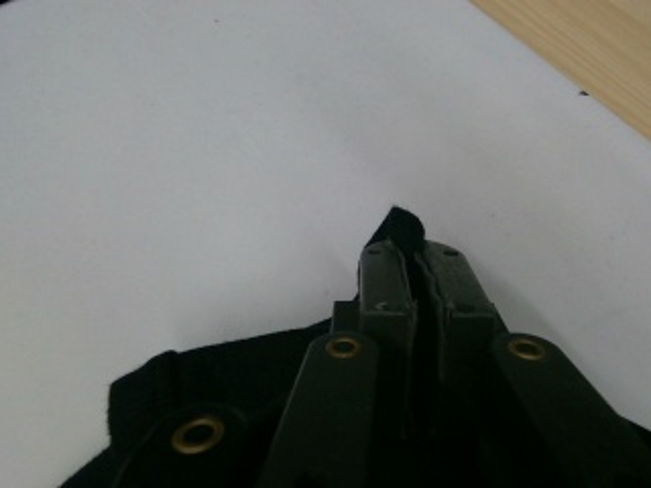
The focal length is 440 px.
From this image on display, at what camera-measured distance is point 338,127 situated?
171 millimetres

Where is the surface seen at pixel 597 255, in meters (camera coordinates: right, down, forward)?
(0.090, 0.004, 0.138)

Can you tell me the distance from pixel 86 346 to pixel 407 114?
0.138m

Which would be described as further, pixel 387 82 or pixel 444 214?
pixel 387 82

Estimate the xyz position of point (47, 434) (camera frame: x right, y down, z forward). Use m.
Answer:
(-0.082, 0.056, 0.138)

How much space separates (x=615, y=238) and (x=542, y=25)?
0.421ft

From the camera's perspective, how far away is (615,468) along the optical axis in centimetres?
4.5

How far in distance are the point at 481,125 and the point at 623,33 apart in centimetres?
11.0

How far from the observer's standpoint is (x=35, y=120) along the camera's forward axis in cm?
19.0

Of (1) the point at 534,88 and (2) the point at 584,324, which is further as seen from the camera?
(1) the point at 534,88

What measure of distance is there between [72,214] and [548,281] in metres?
0.169

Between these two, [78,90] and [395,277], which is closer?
[395,277]

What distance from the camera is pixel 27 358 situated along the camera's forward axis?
148 millimetres

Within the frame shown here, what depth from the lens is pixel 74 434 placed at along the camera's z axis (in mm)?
137

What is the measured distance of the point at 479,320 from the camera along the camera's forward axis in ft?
0.240

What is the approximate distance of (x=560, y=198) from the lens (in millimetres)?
148

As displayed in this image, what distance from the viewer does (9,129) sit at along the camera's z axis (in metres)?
0.189

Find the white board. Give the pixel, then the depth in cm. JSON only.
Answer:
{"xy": [157, 173], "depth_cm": 17.2}
